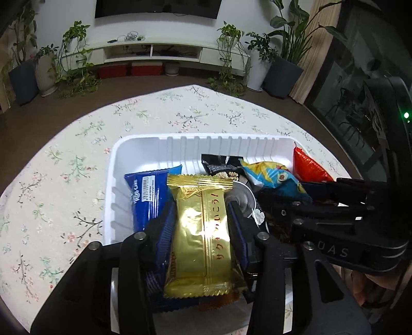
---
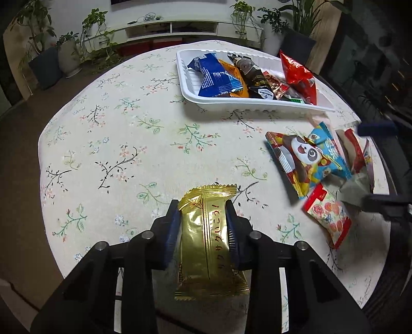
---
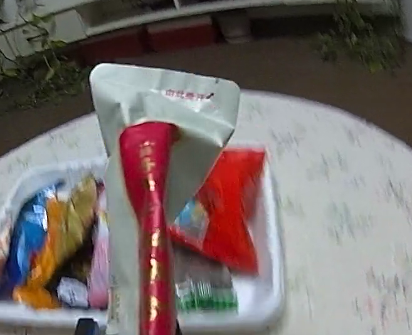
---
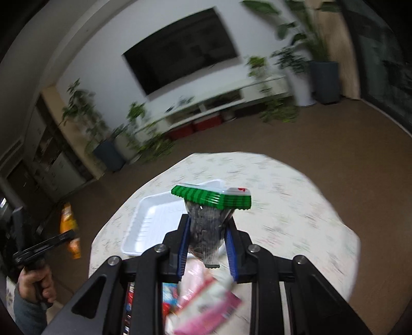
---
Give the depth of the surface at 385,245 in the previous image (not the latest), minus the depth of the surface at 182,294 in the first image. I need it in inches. 8.9in
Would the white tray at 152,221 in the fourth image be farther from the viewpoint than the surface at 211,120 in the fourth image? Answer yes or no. No
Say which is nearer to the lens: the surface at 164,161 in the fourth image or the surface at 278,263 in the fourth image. The surface at 278,263 in the fourth image
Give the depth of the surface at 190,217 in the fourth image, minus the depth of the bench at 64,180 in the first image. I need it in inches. -1.2in
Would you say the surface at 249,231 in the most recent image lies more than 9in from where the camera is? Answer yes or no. Yes
